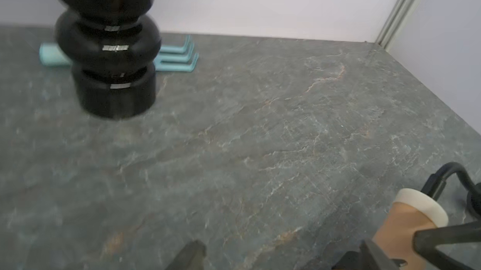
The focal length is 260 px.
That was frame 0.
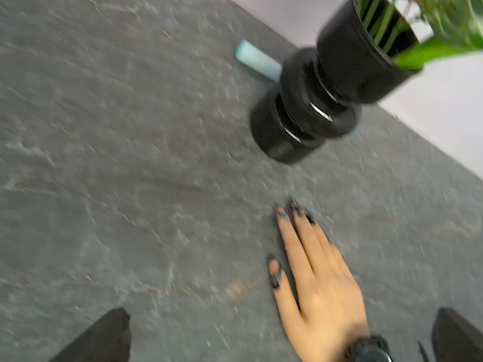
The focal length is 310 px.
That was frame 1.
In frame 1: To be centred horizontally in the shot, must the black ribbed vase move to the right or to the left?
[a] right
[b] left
b
